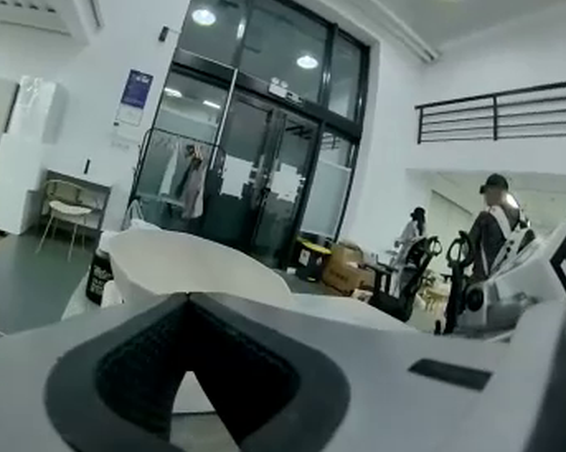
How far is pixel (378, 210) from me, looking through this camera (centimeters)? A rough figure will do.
444
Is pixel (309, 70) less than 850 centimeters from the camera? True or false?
true
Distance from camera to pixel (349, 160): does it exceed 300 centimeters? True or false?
true
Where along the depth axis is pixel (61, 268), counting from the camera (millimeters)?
1469
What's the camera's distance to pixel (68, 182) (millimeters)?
1810
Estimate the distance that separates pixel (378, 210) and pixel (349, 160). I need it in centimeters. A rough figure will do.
97
